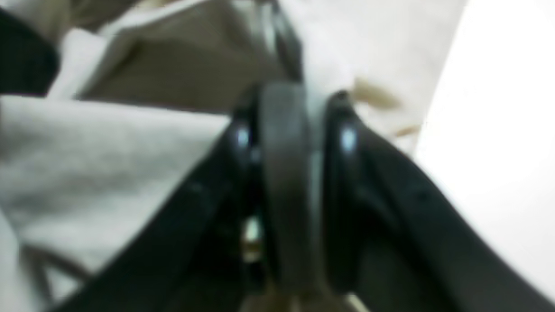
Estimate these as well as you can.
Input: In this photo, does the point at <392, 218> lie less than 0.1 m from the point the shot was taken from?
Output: yes
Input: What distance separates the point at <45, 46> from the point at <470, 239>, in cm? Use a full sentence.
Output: Measured in 3D, the distance from the point at <45, 46> to the point at <470, 239> is 17.5 cm.
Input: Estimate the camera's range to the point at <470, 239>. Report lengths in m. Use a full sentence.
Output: Measured from the camera, the point at <470, 239> is 0.071 m away.
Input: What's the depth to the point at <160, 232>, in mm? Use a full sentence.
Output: The point at <160, 232> is at a depth of 77 mm.
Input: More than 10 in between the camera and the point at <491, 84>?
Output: no
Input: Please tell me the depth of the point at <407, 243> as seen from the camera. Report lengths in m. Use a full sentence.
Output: The point at <407, 243> lies at roughly 0.072 m from the camera.
